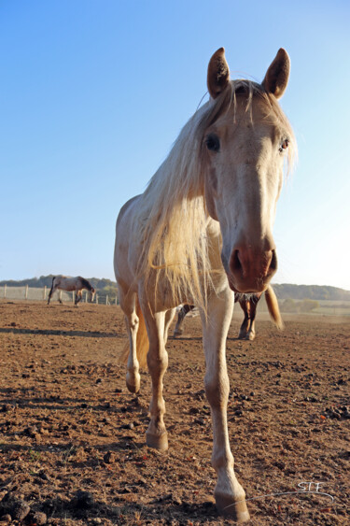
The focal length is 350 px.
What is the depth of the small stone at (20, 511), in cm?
170.8
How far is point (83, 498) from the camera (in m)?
1.86
